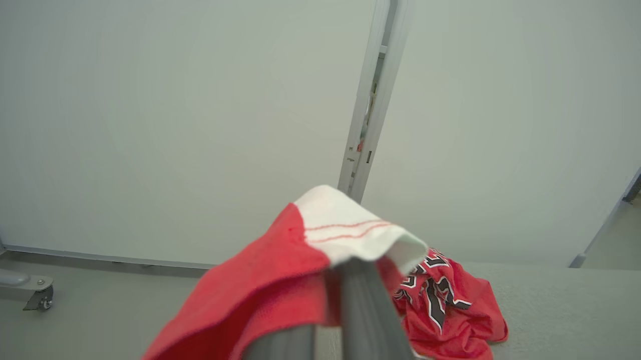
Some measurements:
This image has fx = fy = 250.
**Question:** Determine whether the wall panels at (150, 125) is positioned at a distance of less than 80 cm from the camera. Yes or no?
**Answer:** Yes.

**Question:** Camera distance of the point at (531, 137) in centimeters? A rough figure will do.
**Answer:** Roughly 68 cm.

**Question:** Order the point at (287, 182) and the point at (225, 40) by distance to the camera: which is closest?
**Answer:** The point at (225, 40).

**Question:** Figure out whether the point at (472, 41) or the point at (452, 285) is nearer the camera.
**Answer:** The point at (452, 285).

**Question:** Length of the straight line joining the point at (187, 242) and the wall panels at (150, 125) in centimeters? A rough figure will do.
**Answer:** Roughly 34 cm.

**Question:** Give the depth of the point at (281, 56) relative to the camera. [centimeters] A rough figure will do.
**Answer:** Roughly 55 cm.

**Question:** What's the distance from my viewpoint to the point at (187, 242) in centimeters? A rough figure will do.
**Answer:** Roughly 72 cm.

